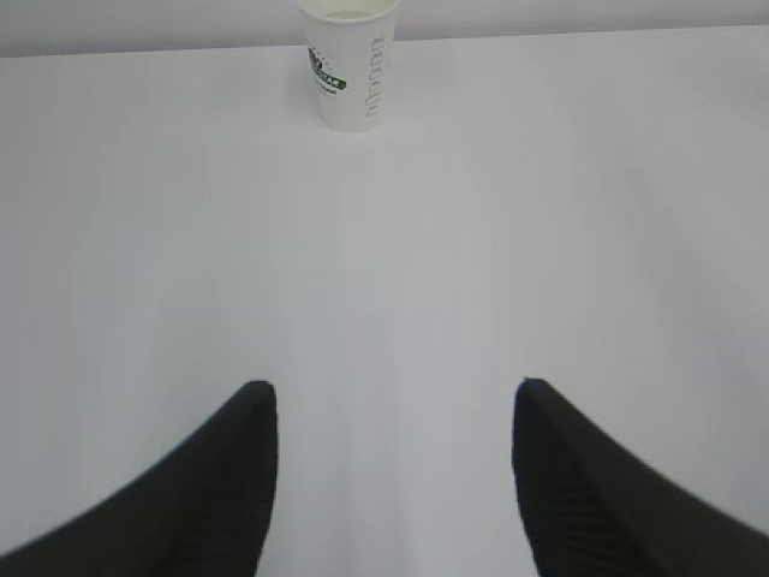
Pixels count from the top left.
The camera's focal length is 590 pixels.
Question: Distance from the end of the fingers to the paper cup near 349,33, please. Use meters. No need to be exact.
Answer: About 0.39m straight-line.

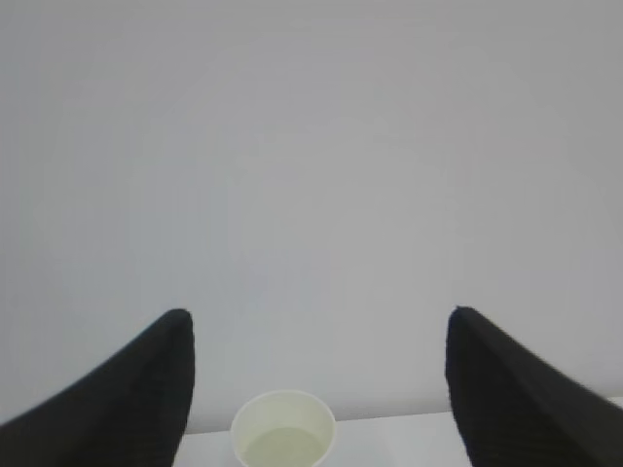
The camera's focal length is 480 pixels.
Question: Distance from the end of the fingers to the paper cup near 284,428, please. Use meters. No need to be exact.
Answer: About 0.35m straight-line.

